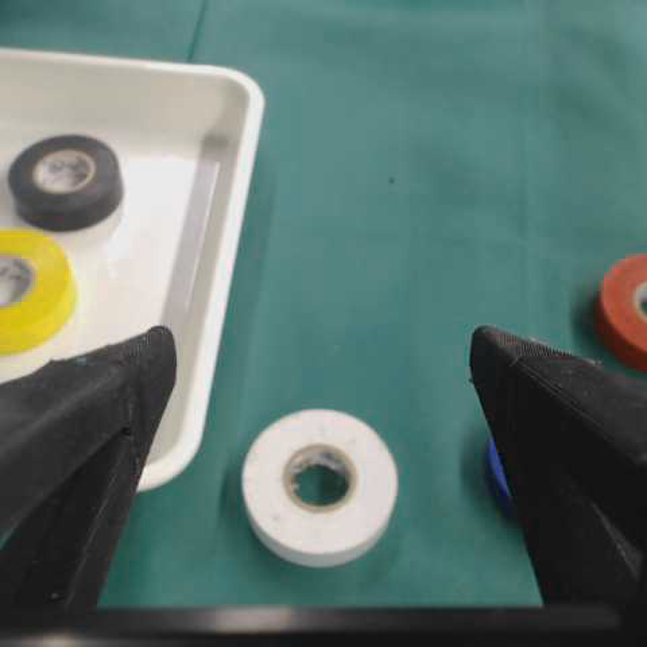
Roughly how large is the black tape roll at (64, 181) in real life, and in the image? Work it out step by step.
Actual size ~ 6.4 cm
Edges: (13, 196), (119, 169)
Size in the image = sqrt((119 - 13)**2 + (196 - 169)**2) = 109 px
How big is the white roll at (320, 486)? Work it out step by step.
Actual size ~ 7.9 cm
Edges: (320, 410), (320, 566)
Size in the image = 566 - 410 = 156 px
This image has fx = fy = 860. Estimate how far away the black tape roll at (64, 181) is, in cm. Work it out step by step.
Depth = focal length * actual size / size in the image = 860 * 6.4 / 109 = 50.5 cm
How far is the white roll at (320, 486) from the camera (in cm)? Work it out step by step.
Depth = focal length * actual size / size in the image = 860 * 7.9 / 156 = 43.6 cm
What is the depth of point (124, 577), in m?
0.41
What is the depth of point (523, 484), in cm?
13.8
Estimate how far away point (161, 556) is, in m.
0.41
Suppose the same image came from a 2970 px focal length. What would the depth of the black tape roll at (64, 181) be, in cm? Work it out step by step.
Depth = focal length * actual size / size in the image = 2970 * 6.4 / 109 = 174.4 cm
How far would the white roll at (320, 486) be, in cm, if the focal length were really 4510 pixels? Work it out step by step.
Depth = focal length * actual size / size in the image = 4510 * 7.9 / 156 = 228.4 cm
